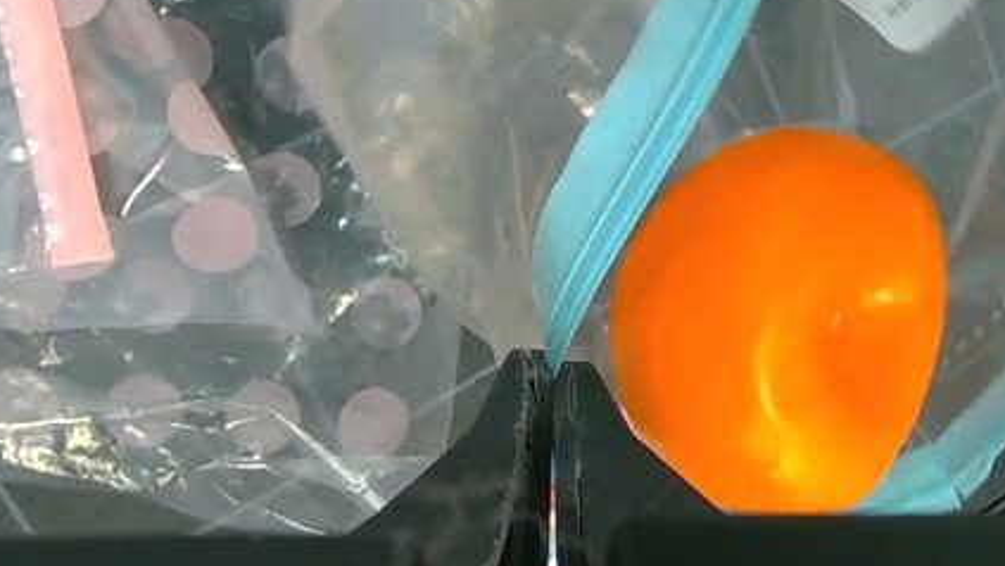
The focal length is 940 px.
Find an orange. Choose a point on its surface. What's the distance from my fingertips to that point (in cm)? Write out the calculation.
Where the fingertips would meet: at (551, 369), depth: about 14.9 cm
Orange: at (778, 291), depth: about 18.5 cm
Forward = object depth - fingertip depth = 18.5 - 14.9 = 3.6 cm
Right of the fingertips: about 4.4 cm
Down from the fingertips: about -1.1 cm
Distance = sqrt(forward^2 + right^2 + down^2) = sqrt(3.6^2 + 4.4^2 + (-1.1)^2) = 5.8 cm
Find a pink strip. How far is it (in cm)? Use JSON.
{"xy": [77, 236], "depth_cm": 28.2}
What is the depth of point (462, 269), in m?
0.342
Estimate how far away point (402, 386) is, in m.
0.347
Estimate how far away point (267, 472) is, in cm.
33.6
